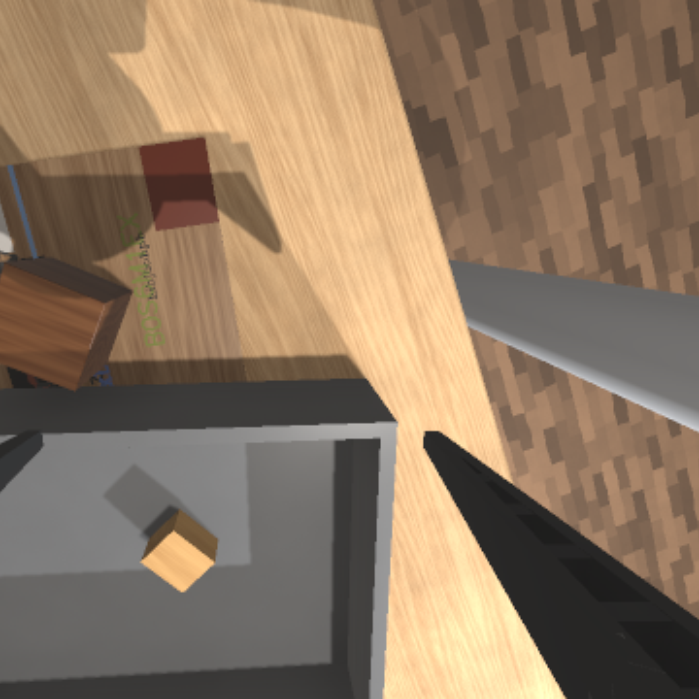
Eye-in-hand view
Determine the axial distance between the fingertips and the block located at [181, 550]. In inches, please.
The block located at [181, 550]: 4.7 in.
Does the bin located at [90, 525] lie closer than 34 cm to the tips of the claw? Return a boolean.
True
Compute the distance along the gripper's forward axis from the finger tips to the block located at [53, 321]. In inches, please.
The block located at [53, 321]: 3.8 in.
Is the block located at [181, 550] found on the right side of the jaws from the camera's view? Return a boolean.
False
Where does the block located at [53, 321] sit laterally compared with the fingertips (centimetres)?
Probably 9.0 cm left.
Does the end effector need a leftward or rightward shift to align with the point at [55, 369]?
Looks like left.
